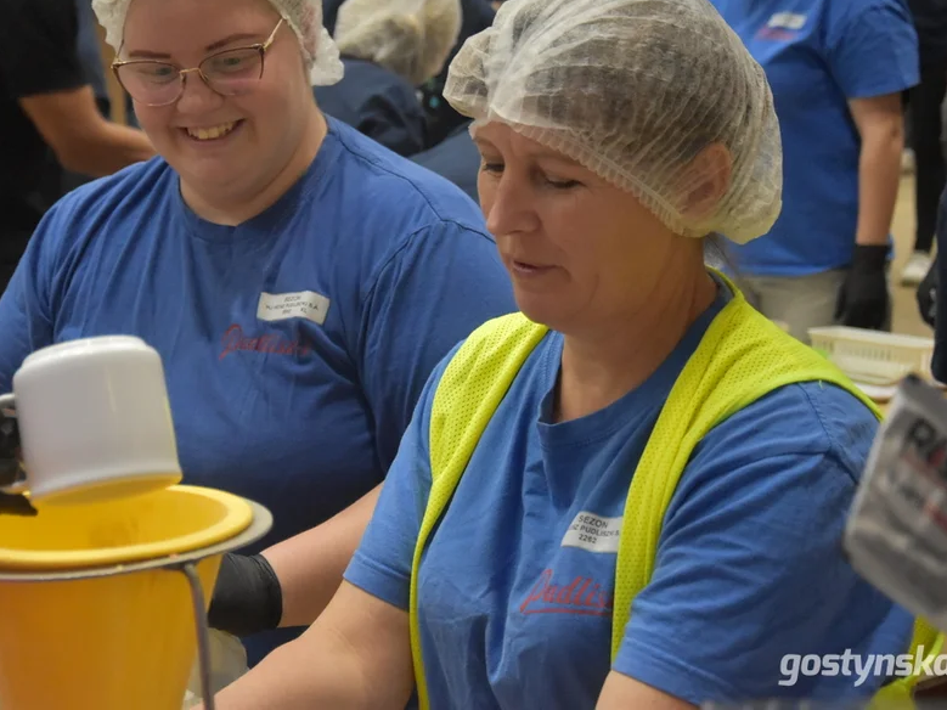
Which one's further back, the white plastic basket or the young woman with glasses located at x=251, y=252?
The white plastic basket.
How long is the wire-rimmed glasses located at x=209, y=72 please (cm)?
Approx. 14cm.
Judging from the image, how far is the white plastic basket located at x=874, y=353 from the young woman with glasses located at x=251, y=252 (cm)?
Approx. 129cm.
Could you estimate how far the wire-rimmed glasses located at x=209, y=72 is from the camera (cm)?
Approx. 197cm.
